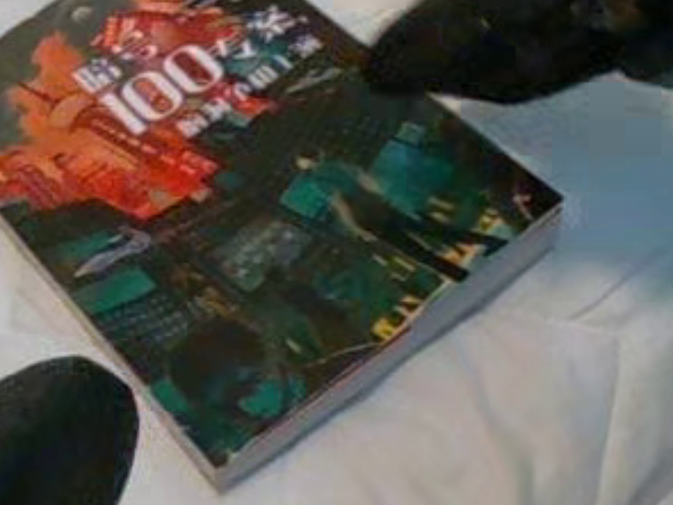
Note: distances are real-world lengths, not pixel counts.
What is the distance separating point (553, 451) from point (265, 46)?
184mm

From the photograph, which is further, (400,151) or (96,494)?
(400,151)

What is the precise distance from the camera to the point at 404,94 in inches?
11.57

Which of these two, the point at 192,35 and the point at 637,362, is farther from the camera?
the point at 192,35

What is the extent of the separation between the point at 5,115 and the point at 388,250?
0.509 feet

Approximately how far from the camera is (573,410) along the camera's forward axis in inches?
11.81

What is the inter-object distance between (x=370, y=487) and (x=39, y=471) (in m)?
0.204

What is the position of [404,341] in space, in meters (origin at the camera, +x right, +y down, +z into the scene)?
(0.022, 0.029, 0.293)

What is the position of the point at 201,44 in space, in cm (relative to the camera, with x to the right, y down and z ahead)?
(-5.1, -7.8, 36.4)

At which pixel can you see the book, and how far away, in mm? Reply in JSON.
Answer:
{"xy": [233, 181], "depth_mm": 327}

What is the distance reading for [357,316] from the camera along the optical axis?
295mm

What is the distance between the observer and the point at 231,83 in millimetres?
352

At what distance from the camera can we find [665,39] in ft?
0.786

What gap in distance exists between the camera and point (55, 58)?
36.5cm

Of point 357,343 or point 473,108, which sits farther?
point 473,108

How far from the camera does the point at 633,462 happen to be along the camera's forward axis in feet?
1.017

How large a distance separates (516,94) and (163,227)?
125 mm

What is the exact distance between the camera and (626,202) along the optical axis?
1.114 ft
